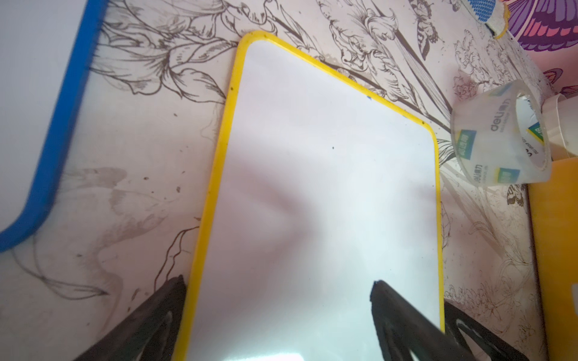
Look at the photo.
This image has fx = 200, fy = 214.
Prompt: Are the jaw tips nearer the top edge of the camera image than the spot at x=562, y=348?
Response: Yes

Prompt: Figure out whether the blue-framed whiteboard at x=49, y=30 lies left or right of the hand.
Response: Left

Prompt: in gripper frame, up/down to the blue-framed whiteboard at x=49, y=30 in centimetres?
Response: 10.1 cm up

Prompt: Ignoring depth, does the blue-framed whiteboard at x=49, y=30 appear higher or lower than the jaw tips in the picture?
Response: Higher

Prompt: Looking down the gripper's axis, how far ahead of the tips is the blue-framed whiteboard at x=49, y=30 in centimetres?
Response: About 4.2 cm

